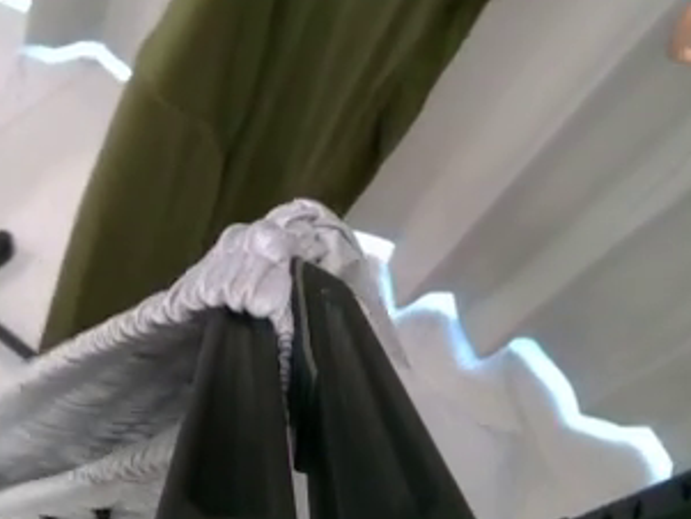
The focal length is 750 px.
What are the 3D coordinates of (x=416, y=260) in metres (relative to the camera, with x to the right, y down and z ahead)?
(0.116, 0.004, 1.328)

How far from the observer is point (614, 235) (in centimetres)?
115.1

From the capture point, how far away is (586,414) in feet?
4.57

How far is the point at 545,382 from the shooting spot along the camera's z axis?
140.2 cm

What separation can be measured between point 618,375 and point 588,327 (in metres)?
0.11

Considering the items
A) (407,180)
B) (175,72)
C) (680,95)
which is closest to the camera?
(175,72)

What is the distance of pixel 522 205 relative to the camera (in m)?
1.19

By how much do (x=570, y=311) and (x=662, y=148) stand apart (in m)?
0.33

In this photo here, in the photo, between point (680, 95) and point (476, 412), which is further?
point (476, 412)

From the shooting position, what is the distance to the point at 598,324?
1295mm

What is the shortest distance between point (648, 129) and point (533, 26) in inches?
7.91

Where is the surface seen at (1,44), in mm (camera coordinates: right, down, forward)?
(-639, -402, 1323)

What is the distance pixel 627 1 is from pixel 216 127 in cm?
75.7

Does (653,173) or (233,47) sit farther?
(653,173)

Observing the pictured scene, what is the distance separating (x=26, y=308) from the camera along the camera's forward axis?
3.448ft

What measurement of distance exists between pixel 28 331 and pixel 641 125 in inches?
34.92

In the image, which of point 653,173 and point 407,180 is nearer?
point 653,173

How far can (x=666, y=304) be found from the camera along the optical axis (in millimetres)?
1216

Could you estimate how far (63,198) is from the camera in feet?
3.92

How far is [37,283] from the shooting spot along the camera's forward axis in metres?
1.08

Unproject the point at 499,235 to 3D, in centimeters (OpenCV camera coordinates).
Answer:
(23.6, -3.6, 124.0)

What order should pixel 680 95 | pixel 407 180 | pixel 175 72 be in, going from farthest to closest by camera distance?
pixel 407 180 > pixel 680 95 > pixel 175 72

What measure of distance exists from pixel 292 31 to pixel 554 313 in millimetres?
997
